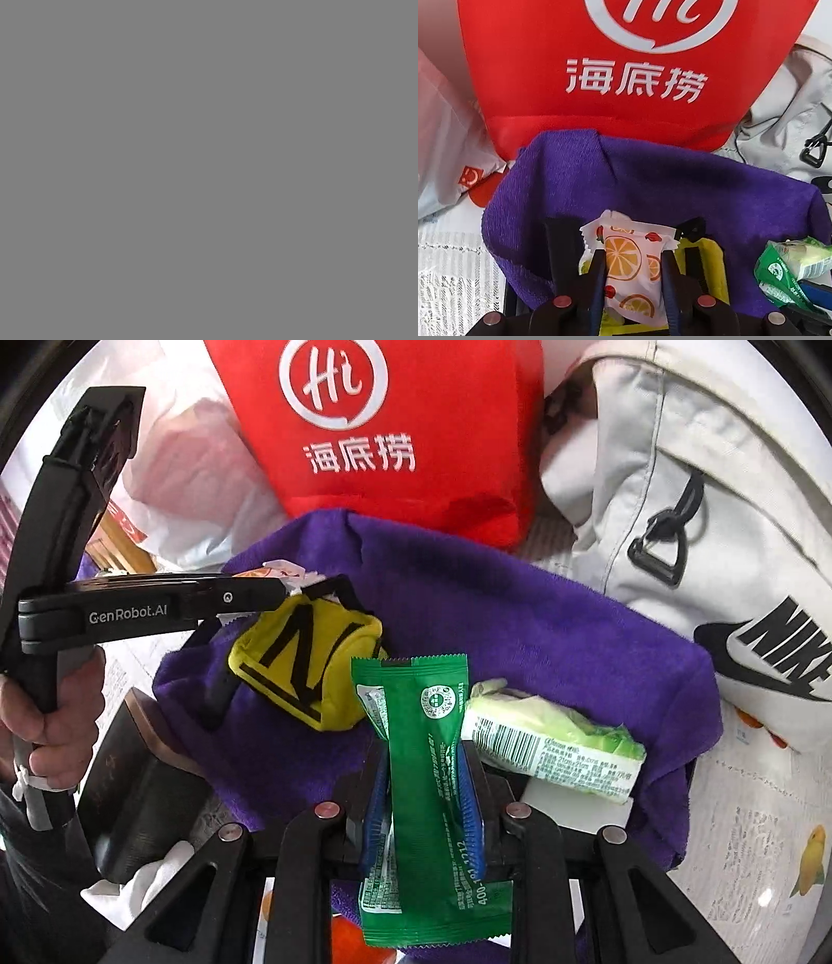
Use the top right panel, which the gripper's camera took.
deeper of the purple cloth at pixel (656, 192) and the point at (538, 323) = purple cloth at pixel (656, 192)
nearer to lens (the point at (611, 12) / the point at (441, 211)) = point at (611, 12)
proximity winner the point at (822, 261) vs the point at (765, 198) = point at (822, 261)
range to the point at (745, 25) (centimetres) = 11.7
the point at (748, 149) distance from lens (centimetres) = 25.8
